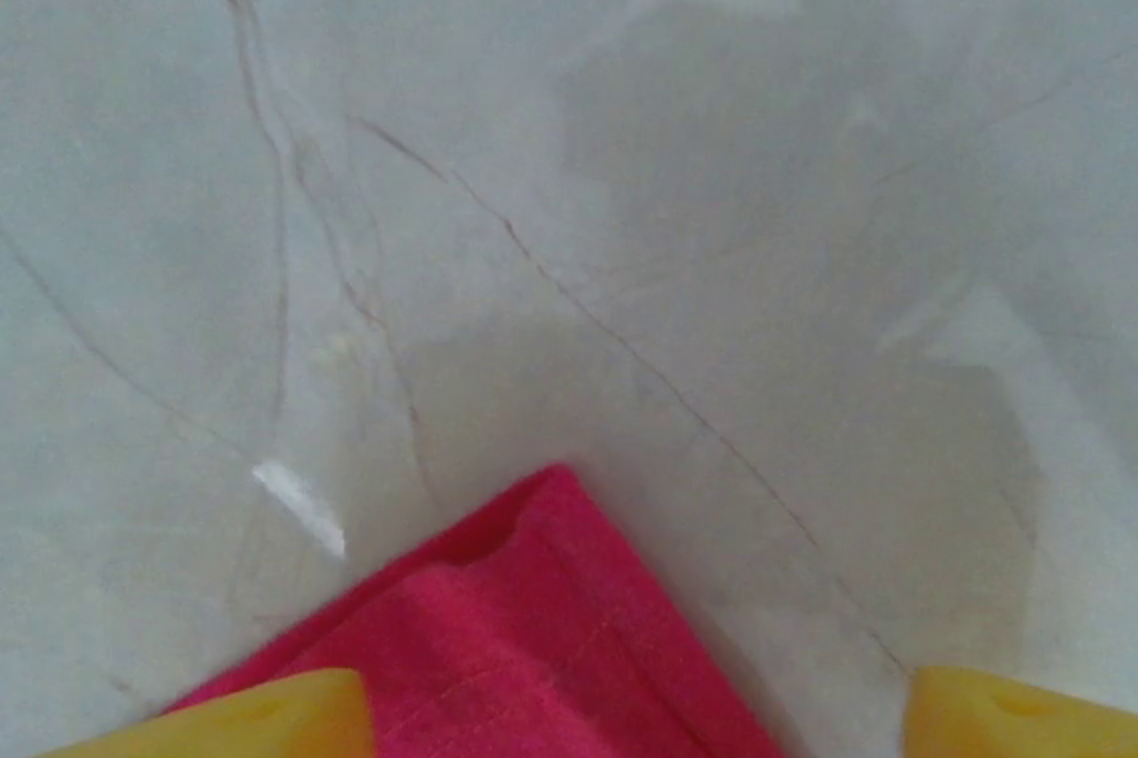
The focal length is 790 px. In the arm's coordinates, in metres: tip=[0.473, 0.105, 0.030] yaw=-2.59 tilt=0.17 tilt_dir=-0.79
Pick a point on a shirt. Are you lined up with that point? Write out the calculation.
Shirt: pixel (581, 731)
Going straight down, the gripper lands at: (635, 697)
Error right in the picture ≈ -0.006 m
Error up in the picture ≈ -0.004 m
Picture right, in the arm's axes = (cos(yaw), sin(yaw)) = (cos(-2.59), sin(-2.59)) = (-0.852, -0.524)
Picture up, in the arm's axes = (-sin(yaw), cos(yaw)) = (0.524, -0.852)
Move = error right × picture right + error up × picture up = -0.006 × (-0.852, -0.524) + (-0.004) × (0.524, -0.852) = (0.003, 0.007) m
Goal = tip + move = (0.473, 0.105) + (0.003, 0.007) = (0.476, 0.112) m
Length of the move = √(0.003² + 0.007²) = 0.008 m
Lined up (within 0.02 m)? 0.008 < 0.02, so yes
